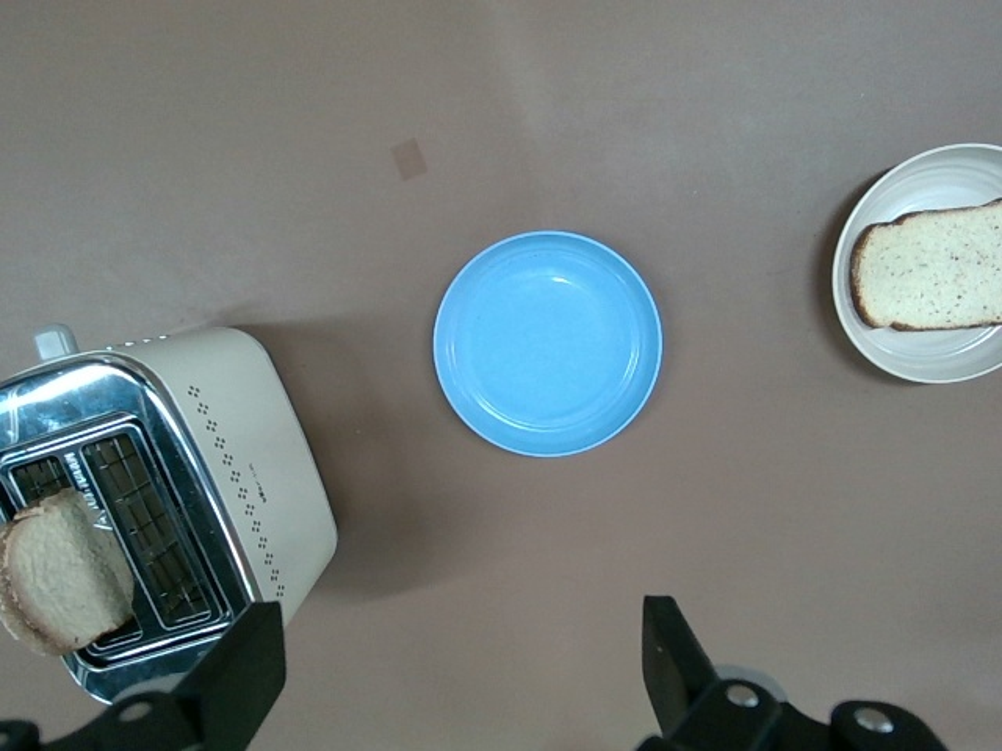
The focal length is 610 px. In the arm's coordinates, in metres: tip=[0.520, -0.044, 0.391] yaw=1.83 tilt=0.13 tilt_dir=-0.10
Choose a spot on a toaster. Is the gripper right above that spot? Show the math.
Toaster: at (176, 431)
Going straight down, the gripper lands at: (513, 362)
Offset right in the image ≈ -0.213 m
Offset up in the image ≈ -0.011 m
Image right, in the arm's axes = (cos(yaw), sin(yaw)) = (cos(1.83), sin(1.83)) = (-0.256, 0.967)
Image up, in the arm's axes = (-sin(yaw), cos(yaw)) = (-0.967, -0.256)
Move = offset right × image right + offset up × image up = -0.213 × (-0.256, 0.967) + (-0.011) × (-0.967, -0.256) = (0.065, -0.203) m
Target = tip + move = (0.520, -0.044) + (0.065, -0.203) = (0.585, -0.247) m
Length of the move = √(0.065² + (-0.203)²) = 0.213 m
Lined up (within 0.02 m)? 0.213 ≥ 0.02, so no
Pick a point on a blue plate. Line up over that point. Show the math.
Blue plate: at (548, 327)
Going straight down, the gripper lands at: (513, 362)
Offset right in the image ≈ 0.032 m
Offset up in the image ≈ 0.031 m
Image right, in the arm's axes = (cos(yaw), sin(yaw)) = (cos(1.83), sin(1.83)) = (-0.256, 0.967)
Image up, in the arm's axes = (-sin(yaw), cos(yaw)) = (-0.967, -0.256)
Move = offset right × image right + offset up × image up = 0.032 × (-0.256, 0.967) + 0.031 × (-0.967, -0.256) = (-0.038, 0.023) m
Target = tip + move = (0.520, -0.044) + (-0.038, 0.023) = (0.482, -0.021) m
Length of the move = √((-0.038)² + 0.023²) = 0.044 m
Already lined up (within 0.02 m)? 0.044 ≥ 0.02, so no
